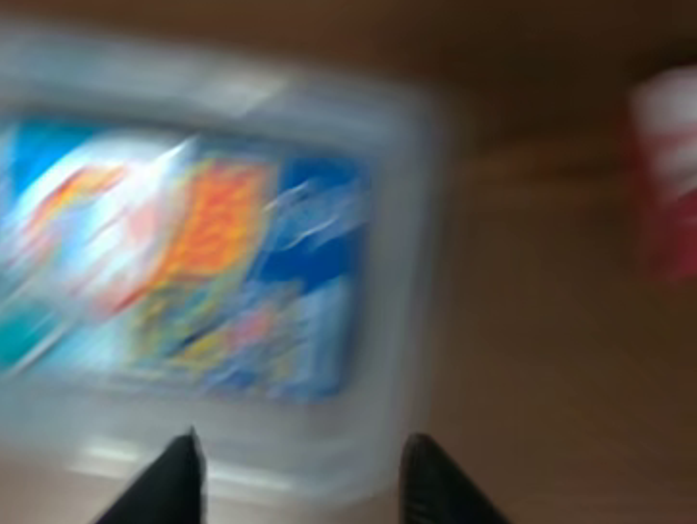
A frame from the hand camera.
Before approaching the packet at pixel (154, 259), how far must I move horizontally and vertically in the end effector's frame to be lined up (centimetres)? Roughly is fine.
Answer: 7 cm left / 4 cm down
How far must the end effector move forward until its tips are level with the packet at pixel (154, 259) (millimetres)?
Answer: 177 mm
